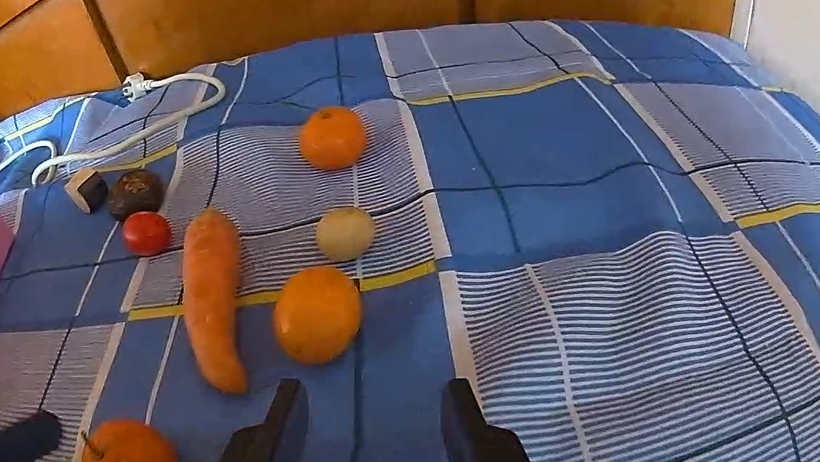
When the carrot is dragged toward the photo's centre, which side of it leads, right or left? Answer: Right.
Someone faces the lens and wants the orange at (316, 309). Starting from the red tomato at (147, 234), which way should they reach, their left or right? Answer: Left.
Which would a vertical shutter slit moving right-to-left across the frame expose first, the orange at (316, 309) or the red tomato at (147, 234)? Answer: The orange.
